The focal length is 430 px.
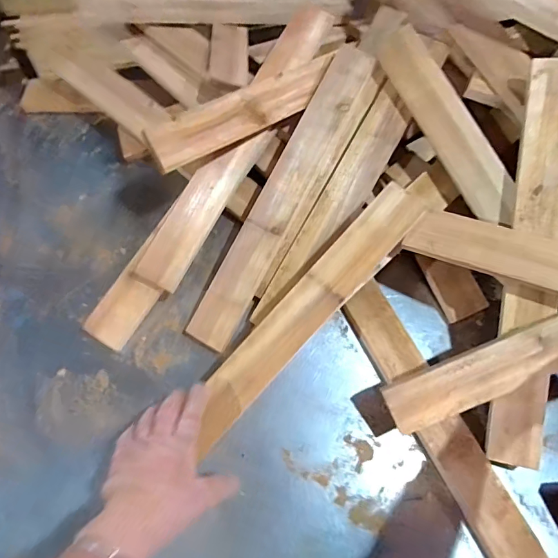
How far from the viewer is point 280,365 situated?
52.9 cm

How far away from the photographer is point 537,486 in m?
0.56

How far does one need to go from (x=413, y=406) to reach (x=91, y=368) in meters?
0.43

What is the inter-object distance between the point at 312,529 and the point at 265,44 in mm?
774

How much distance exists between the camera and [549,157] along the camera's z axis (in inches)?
21.19

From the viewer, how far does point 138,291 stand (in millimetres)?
597

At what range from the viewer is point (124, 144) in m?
0.69

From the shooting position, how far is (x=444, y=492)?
53.9cm

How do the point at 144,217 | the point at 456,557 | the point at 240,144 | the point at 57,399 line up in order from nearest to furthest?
1. the point at 456,557
2. the point at 57,399
3. the point at 240,144
4. the point at 144,217

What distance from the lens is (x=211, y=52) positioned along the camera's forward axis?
2.297 ft

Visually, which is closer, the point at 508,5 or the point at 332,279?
the point at 332,279

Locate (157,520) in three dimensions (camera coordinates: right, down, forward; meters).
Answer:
(-0.116, 0.231, 0.407)

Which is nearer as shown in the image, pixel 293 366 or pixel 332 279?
pixel 332 279

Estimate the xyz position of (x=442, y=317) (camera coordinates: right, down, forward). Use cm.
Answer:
(24.5, 5.8, 63.7)

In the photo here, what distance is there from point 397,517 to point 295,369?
22.1cm

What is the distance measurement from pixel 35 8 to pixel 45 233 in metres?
0.85

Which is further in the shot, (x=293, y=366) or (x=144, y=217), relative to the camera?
(x=144, y=217)

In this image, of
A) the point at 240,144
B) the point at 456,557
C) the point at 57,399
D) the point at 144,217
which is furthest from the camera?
the point at 144,217

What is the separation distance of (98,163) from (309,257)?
1.342 ft

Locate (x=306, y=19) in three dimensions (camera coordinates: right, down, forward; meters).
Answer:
(0.044, -0.419, 0.688)

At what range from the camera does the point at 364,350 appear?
23.89 inches

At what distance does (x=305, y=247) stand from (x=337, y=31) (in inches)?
18.41

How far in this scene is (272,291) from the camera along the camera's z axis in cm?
61.0
